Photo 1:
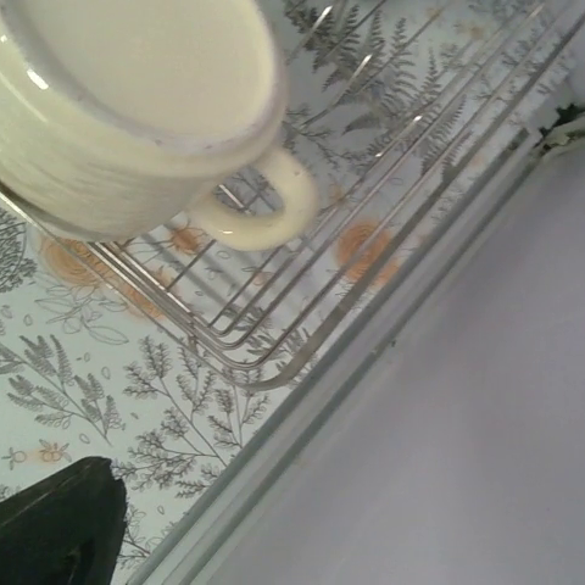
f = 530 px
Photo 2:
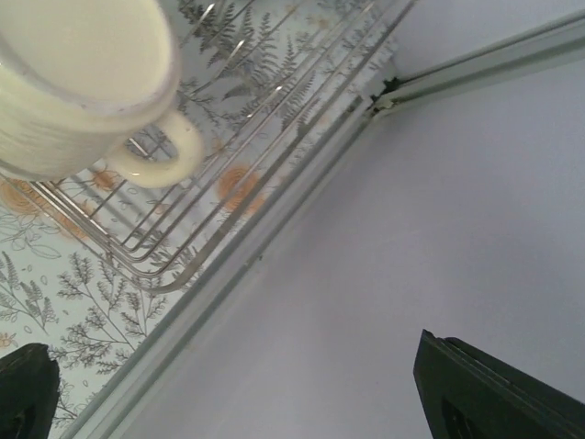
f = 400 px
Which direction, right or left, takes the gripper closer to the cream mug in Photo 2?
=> Left.
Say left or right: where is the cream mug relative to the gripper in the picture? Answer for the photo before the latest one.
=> Left.
